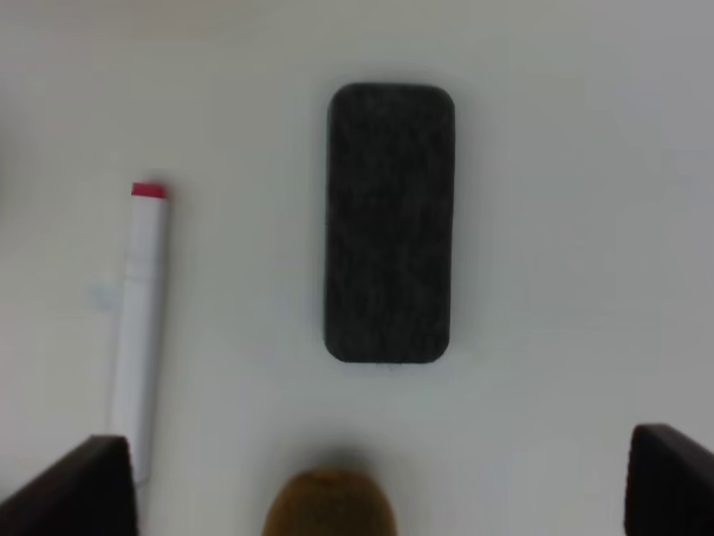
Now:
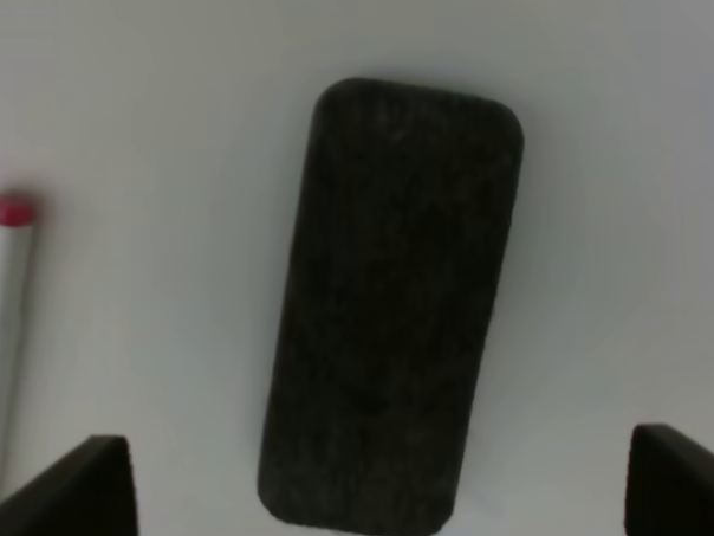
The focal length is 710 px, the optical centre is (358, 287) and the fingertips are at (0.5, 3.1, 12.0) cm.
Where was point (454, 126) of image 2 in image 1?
[411, 102]
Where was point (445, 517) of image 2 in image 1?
[444, 345]
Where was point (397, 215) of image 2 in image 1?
[388, 159]
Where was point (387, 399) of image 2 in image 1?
[399, 272]
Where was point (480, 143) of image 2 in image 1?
[428, 110]
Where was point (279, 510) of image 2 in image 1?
[340, 354]
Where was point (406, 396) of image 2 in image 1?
[410, 270]
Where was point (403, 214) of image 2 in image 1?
[392, 158]
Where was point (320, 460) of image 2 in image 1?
[363, 316]
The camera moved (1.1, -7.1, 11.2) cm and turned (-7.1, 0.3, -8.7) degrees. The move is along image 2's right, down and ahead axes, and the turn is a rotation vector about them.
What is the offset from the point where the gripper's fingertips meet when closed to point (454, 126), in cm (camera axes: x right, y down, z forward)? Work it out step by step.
Match in image 1: (411, 102)
Lens distortion: small
Without the rotation = (411, 102) rotated by (7.1, -0.3, 8.7) degrees = (445, 15)
Shift in y = 15 - 126 = -111 px
Pixels from centre = 15 - 287 = -272 px
Depth = (focal length * move down - pixels from centre * move ahead) / shift = (710 * (-7.1) - (-272) * 11.2) / (-111) = (-5041 - (-3046.4)) / (-111) = -1994.6 / (-111) = 18.0 cm
Right of the camera = (x - centre x) * depth / focal length = (454 - 358) * 18.0 / 710 = 2.4 cm
Down from the camera = (y - centre y) * depth / focal length = (126 - 287) * 18.0 / 710 = -4.1 cm
From the fingertips = (right, down, depth) - fingertips = (2.4, -4.1, 18.0) - (0.5, 3.1, 12.0) = (1.9, -7.2, 6.0) cm
Between the fingers? no
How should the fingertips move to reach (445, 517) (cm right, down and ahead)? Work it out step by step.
Match in image 1: (444, 345)
Lens distortion: small
Without the rotation = (444, 345) rotated by (7.1, -0.3, 8.7) degrees = (437, 269)
Shift in y = 269 - 517 = -248 px
Pixels from centre = 269 - 287 = -18 px
Depth = (focal length * move down - pixels from centre * move ahead) / shift = (710 * (-7.1) - (-18) * 11.2) / (-248) = (-5041 - (-201.6)) / (-248) = -4839.4 / (-248) = 19.5 cm
Right of the camera = (x - centre x) * depth / focal length = (445 - 358) * 19.5 / 710 = 2.4 cm
Down from the camera = (y - centre y) * depth / focal length = (517 - 287) * 19.5 / 710 = 6.3 cm
From the fingertips = (right, down, depth) - fingertips = (2.4, 6.3, 19.5) - (0.5, 3.1, 12.0) = (1.9, 3.2, 7.5) cm
Between the fingers? no
